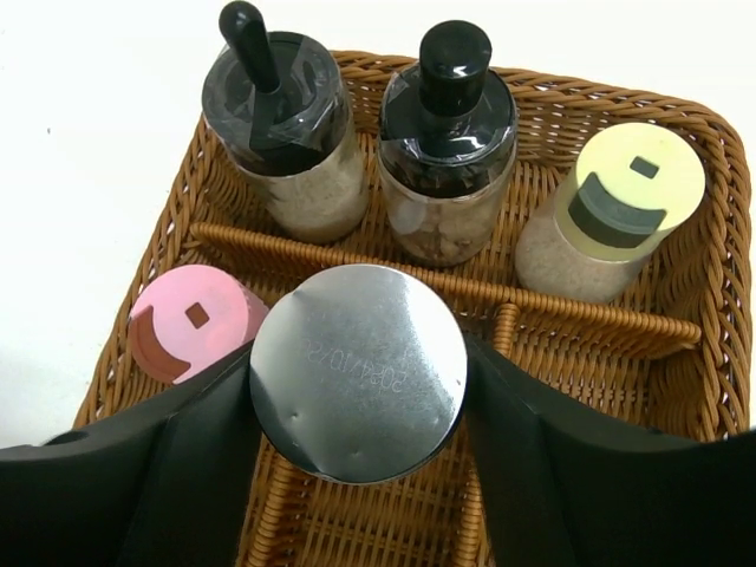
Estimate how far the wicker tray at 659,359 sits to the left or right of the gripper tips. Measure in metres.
0.154 m right

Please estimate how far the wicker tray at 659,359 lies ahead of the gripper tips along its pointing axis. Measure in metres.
0.046 m

